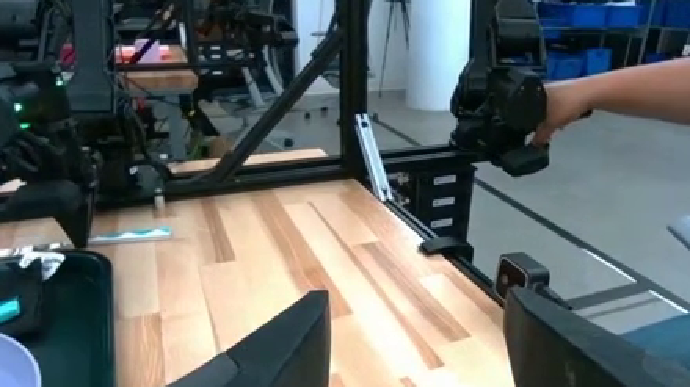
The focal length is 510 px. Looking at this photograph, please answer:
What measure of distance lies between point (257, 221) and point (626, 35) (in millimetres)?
5996

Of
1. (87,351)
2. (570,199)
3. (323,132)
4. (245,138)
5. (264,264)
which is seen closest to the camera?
(87,351)

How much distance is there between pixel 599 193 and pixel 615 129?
74.39 inches

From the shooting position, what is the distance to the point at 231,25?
7.040 feet

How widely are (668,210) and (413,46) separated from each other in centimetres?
274.3

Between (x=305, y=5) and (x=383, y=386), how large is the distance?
4.155 meters

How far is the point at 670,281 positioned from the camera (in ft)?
7.183

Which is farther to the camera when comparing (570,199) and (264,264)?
(570,199)

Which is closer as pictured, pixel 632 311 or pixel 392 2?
pixel 632 311

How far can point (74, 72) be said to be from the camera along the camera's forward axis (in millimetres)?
650

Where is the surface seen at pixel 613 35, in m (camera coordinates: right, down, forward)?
(2.927, -1.723, 5.425)

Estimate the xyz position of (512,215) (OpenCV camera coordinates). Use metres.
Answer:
(0.967, 0.128, 2.879)

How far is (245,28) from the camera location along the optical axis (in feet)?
6.807

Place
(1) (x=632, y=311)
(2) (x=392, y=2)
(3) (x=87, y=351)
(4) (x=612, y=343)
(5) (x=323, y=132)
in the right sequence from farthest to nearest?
(2) (x=392, y=2) → (5) (x=323, y=132) → (1) (x=632, y=311) → (3) (x=87, y=351) → (4) (x=612, y=343)

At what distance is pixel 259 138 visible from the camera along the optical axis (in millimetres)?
802

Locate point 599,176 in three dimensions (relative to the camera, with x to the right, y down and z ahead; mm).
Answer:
(1799, -123, 3480)

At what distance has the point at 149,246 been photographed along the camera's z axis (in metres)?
0.631

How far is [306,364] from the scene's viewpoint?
0.262 ft

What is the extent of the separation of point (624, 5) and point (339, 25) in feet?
18.677

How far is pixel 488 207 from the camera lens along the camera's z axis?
2978mm

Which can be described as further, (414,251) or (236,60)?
(236,60)

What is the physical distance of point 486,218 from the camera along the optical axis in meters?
2.835

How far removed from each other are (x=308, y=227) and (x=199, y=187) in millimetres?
205
